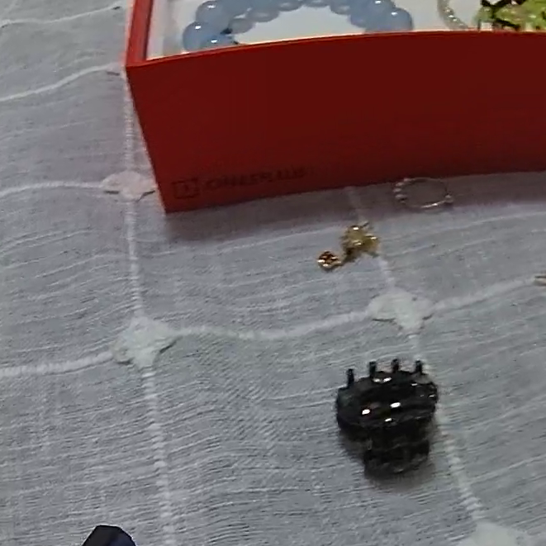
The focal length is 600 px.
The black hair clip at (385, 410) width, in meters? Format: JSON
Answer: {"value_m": 0.022}
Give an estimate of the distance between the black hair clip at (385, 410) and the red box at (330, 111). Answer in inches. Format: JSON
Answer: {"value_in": 3.5}
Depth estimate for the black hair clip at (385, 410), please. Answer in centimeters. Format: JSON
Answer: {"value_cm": 13.5}
